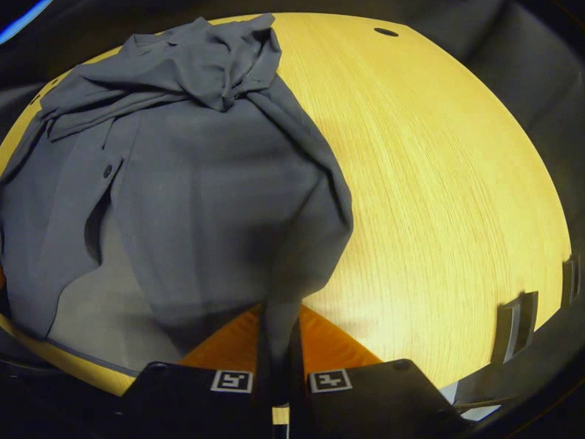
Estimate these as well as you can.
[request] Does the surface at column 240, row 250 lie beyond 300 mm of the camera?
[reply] No.
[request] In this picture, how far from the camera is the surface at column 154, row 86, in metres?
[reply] 0.17 m.
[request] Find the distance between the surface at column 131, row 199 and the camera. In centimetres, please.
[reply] 16 cm.
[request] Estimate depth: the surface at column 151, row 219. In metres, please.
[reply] 0.15 m.
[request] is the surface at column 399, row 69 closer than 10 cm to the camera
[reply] No.
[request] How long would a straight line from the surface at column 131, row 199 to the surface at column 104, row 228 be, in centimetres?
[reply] 4 cm.
